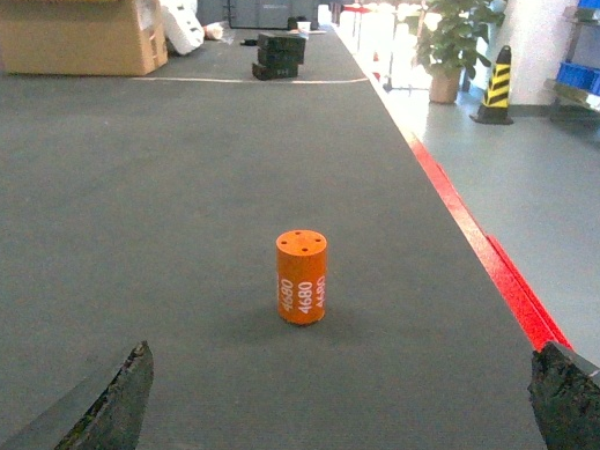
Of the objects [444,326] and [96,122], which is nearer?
[444,326]

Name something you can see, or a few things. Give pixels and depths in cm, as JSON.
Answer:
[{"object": "orange cap", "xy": [301, 277], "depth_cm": 40.5}]

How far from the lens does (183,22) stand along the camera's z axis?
6.336 ft

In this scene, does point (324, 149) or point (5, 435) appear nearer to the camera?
point (5, 435)

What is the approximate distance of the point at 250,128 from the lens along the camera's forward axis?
1.013m

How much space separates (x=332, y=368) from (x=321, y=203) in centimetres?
34.1

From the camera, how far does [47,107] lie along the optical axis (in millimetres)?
1159

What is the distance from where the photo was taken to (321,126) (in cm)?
103.6

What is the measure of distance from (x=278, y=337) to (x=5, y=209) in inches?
18.62

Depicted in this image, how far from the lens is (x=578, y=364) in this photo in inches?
3.44

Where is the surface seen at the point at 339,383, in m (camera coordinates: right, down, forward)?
(0.032, 0.129, 0.370)

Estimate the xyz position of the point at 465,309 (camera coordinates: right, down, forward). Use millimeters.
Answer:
(165, 85, 459)

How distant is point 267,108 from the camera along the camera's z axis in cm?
117.5

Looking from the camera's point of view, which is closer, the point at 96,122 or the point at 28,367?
the point at 28,367

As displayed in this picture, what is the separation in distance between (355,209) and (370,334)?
0.277 metres

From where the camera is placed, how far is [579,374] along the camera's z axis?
8.5 centimetres

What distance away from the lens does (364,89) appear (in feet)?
4.521

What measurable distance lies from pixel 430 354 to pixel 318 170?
465mm
